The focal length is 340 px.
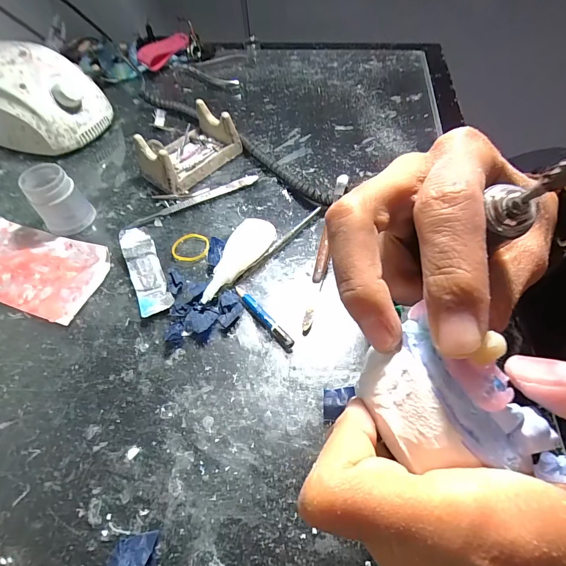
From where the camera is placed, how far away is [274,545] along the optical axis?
18.3cm

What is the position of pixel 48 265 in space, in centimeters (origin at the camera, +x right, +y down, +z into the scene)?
(-20.5, -1.5, 29.8)

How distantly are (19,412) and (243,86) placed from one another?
0.44 metres

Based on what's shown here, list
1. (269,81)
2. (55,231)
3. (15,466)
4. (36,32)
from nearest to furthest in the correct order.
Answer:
(15,466) → (55,231) → (269,81) → (36,32)

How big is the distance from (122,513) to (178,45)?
23.26 inches

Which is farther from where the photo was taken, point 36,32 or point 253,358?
point 36,32

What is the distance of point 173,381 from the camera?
0.24 m

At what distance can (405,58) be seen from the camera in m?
0.48

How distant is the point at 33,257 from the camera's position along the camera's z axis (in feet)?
1.00

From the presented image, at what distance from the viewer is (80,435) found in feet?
0.72

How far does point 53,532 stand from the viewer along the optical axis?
191 mm

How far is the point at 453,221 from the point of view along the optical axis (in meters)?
0.09

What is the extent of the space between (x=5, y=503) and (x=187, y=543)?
11.3cm

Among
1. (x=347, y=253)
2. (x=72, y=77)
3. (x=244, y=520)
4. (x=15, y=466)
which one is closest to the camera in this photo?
(x=347, y=253)

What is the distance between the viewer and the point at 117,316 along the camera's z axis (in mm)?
269

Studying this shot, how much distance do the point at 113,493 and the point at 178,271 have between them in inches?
6.39

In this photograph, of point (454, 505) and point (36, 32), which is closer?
point (454, 505)

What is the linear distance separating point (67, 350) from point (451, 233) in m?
0.27

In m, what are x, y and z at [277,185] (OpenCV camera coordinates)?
(-0.006, -0.098, 0.347)

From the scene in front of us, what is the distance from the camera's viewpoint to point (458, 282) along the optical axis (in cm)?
8.6

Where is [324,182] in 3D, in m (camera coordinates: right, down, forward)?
(0.042, -0.102, 0.348)

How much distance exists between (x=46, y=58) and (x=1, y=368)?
0.33m
